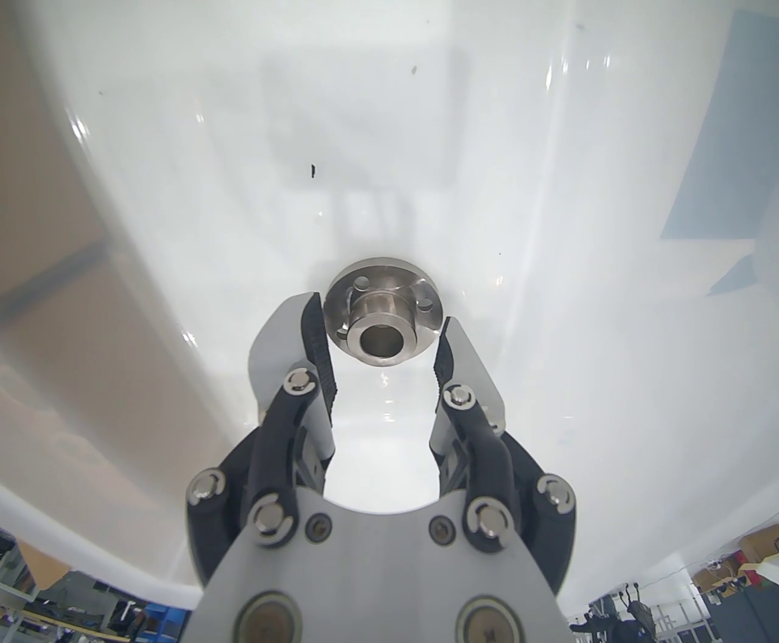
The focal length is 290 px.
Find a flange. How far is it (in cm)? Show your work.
Location: (382, 307)
Opposite edges: (363, 260), (400, 362)
Size in pixels = sqrt((400 - 363)^2 + (362 - 260)^2) = 109 px
Physical size ≈ 4.8 cm
Distance = focal length * physical size / size in pixels = 290 * 4.8 / 109 = 12.8 cm
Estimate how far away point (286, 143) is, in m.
0.101
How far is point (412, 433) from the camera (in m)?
0.202
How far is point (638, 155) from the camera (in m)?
0.101
